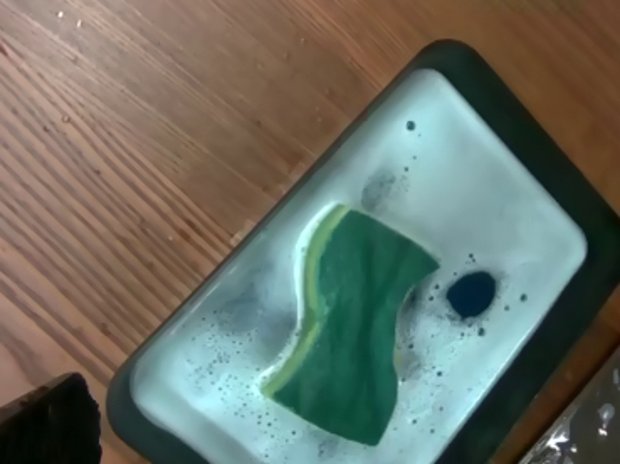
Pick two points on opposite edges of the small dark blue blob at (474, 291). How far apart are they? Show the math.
Real size ~ 3.3 cm
Edge pixels: (455, 311), (492, 274)
Size in the image = sqrt((492 - 455)**2 + (311 - 274)**2) = 52 px
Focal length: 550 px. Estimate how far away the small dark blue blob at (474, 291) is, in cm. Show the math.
Distance from the camera = focal length * real size / size in the image = 550 * 3.3 / 52 = 34.9 cm
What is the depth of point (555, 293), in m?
0.36
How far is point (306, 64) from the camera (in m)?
0.32
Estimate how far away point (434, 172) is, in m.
0.34
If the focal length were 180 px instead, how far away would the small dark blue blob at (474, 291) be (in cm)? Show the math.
Distance from the camera = focal length * real size / size in the image = 180 * 3.3 / 52 = 11.4 cm
